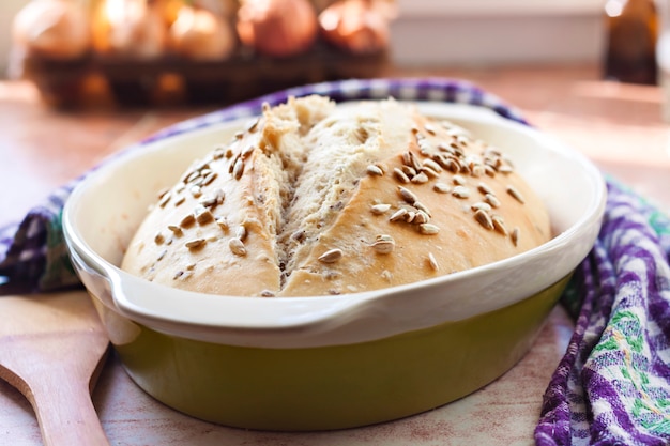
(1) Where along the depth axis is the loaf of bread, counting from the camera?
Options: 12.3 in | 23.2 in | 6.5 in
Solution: 23.2 in
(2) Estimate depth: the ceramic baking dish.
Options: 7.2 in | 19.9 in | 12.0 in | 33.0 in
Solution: 19.9 in
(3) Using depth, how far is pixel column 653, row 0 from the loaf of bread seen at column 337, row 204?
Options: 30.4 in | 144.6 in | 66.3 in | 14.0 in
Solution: 30.4 in
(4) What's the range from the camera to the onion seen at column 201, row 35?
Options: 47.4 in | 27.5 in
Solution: 47.4 in
